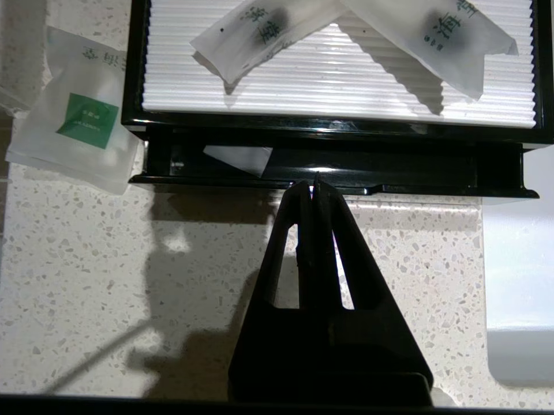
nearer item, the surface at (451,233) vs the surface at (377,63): The surface at (377,63)
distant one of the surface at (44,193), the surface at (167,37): The surface at (44,193)
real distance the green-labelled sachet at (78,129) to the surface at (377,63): 17.7 cm
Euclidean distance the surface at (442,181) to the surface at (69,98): 23.7 cm
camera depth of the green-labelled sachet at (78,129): 22.7 cm
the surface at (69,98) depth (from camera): 22.7 cm
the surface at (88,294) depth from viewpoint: 24.0 cm
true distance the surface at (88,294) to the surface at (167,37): 16.4 cm
